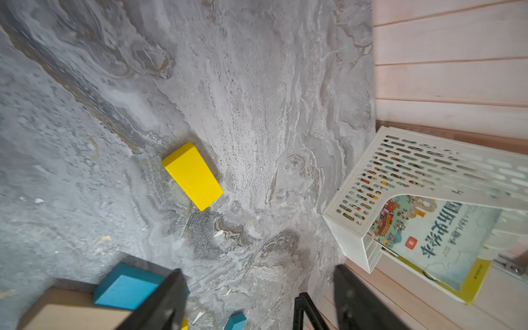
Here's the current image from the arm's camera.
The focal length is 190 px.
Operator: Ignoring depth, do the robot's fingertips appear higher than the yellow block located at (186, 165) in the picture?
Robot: no
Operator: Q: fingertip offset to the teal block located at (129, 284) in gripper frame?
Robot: left: 119 millimetres / down: 77 millimetres / forward: 44 millimetres
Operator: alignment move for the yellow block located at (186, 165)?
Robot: left: 64 millimetres / up: 17 millimetres
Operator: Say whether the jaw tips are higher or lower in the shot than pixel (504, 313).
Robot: higher
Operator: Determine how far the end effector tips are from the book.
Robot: 423 millimetres
